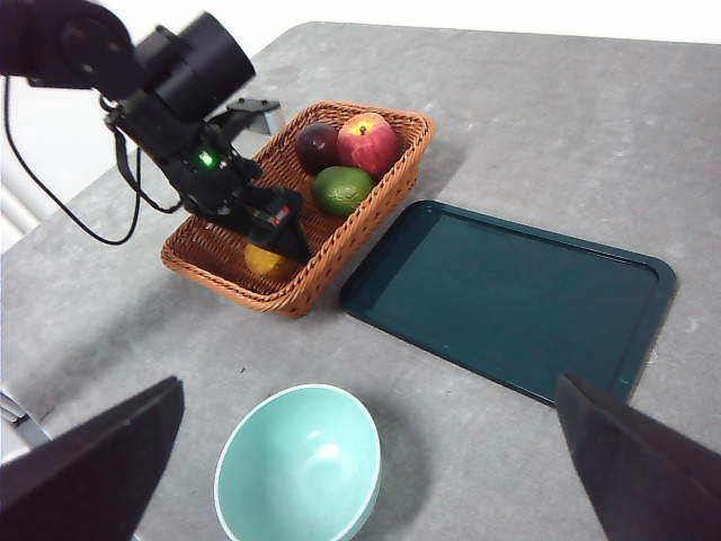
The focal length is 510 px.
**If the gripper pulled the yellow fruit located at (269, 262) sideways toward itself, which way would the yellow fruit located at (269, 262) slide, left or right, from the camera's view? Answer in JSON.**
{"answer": "right"}

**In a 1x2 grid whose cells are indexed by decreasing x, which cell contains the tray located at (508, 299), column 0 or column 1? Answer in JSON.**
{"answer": "column 0"}

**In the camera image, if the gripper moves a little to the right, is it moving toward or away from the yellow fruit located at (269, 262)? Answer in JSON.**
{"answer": "away from"}

